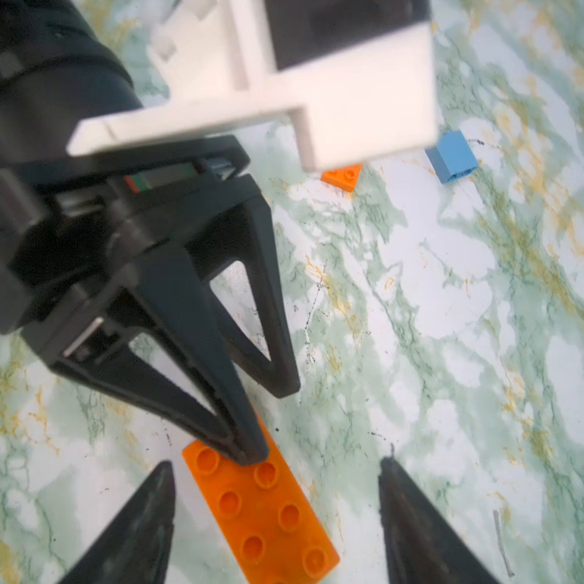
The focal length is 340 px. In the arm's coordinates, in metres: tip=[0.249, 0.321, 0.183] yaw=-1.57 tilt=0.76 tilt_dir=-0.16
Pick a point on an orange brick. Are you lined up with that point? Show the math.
Orange brick: pixel (277, 539)
Spot straight below the gripper: (270, 462)
Error right in the picture ≈ 0.004 m
Error up in the picture ≈ -0.024 m
Picture right, in the arm's axes = (cos(yaw), sin(yaw)) = (cos(-1.57), sin(-1.57)) = (0.001, -1.000)
Picture up, in the arm's axes = (-sin(yaw), cos(yaw)) = (1.000, 0.001)
Move = error right × picture right + error up × picture up = 0.004 × (0.001, -1.000) + (-0.024) × (1.000, 0.001) = (-0.024, -0.004) m
New position = tip + move = (0.249, 0.321) + (-0.024, -0.004) = (0.225, 0.317) m
Length of the move = √((-0.024)² + (-0.004)²) = 0.024 m
Lined up (within 0.02 m)? 0.024 ≥ 0.02, so no
